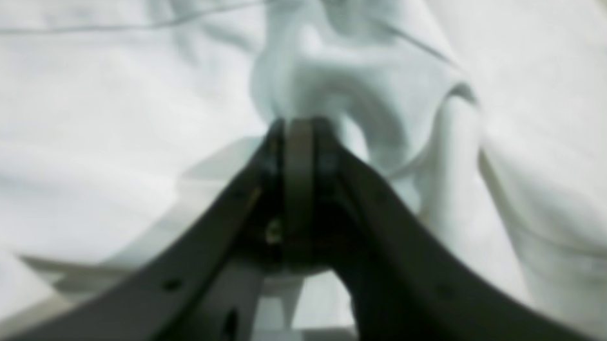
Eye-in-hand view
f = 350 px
### What's the distance from my viewpoint to the spot at pixel x=223, y=241 (m)? Round it.
0.07m

### How far back from the spot at pixel x=172, y=297 is the spot at pixel x=318, y=92 along the optical axis (m)? Round it.
0.07m

### Please tell me the depth of the spot at pixel x=120, y=321 as seen from the camera. [m] Round it.
0.05m

### Could you tell me how far apart the spot at pixel x=322, y=96 and the spot at pixel x=172, y=297 really are (m)? Round it.
0.09m

### Which of the spot at pixel x=413, y=148 and the spot at pixel x=209, y=317 is the camera farther from?
the spot at pixel x=413, y=148

### I need to know: is the spot at pixel x=322, y=96 over 0.2m from the camera? Return a boolean.
false

